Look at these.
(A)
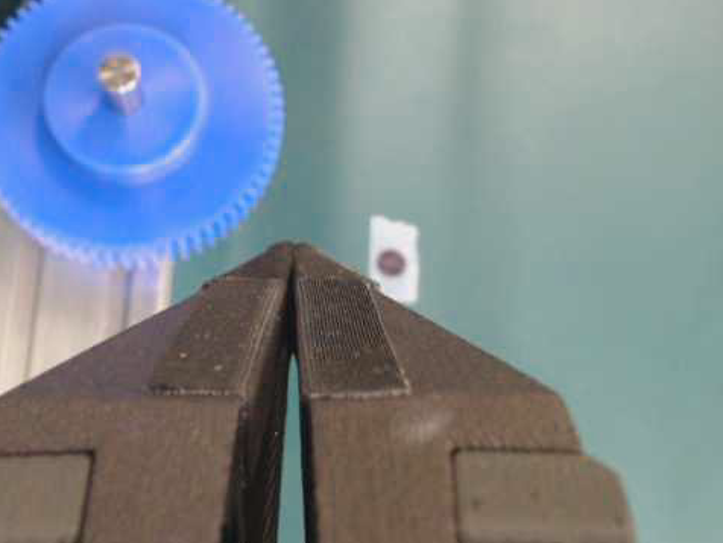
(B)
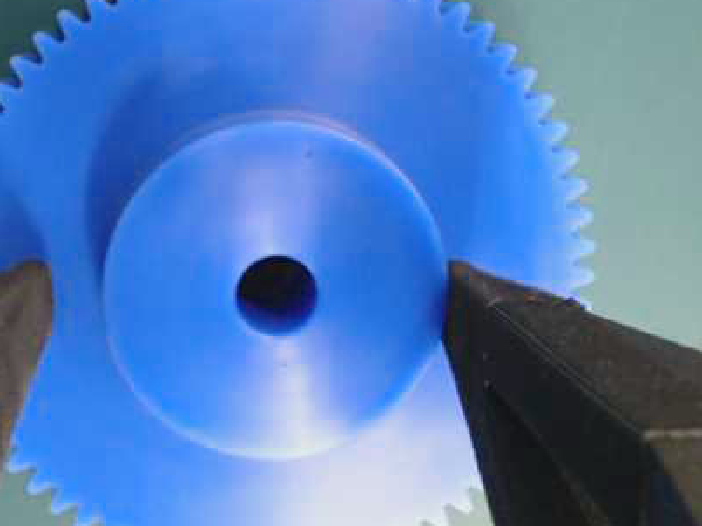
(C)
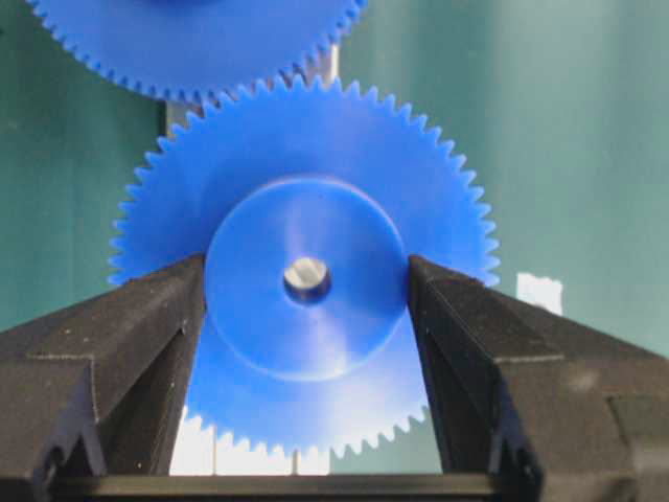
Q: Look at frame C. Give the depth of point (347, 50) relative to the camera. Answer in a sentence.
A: Measured from the camera, point (347, 50) is 225 mm away.
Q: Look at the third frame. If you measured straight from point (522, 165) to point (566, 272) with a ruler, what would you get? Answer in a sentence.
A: In the real scene, point (522, 165) and point (566, 272) are separated by 40 mm, point to point.
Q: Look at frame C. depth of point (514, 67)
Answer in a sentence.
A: By my estimate, point (514, 67) is 226 mm from the camera.
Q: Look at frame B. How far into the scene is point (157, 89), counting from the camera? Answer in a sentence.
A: The image puts point (157, 89) at a depth of 158 mm.
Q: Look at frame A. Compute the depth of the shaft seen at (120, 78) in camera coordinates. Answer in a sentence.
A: The z-distance from the camera to the shaft seen at (120, 78) is 269 mm.
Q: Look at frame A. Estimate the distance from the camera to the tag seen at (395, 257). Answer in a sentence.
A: The camera is separated from the tag seen at (395, 257) by 354 mm.
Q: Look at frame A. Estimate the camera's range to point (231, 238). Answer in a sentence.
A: Seen from the camera, point (231, 238) lies at a depth of 348 mm.
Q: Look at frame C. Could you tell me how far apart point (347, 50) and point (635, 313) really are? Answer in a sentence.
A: The distance from point (347, 50) to point (635, 313) is 136 mm.
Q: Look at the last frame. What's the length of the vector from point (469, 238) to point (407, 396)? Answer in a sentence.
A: A straight line from point (469, 238) to point (407, 396) would be 42 mm long.
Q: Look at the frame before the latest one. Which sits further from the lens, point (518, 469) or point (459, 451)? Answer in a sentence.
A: Of the pair point (459, 451) and point (518, 469), the one farther out is point (459, 451).
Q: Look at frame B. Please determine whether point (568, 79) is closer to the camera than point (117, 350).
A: no
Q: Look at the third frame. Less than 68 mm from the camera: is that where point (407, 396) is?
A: no
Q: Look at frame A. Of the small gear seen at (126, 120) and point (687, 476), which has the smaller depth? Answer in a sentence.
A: Between point (687, 476) and the small gear seen at (126, 120), the nearer to the camera turns out to be the small gear seen at (126, 120).
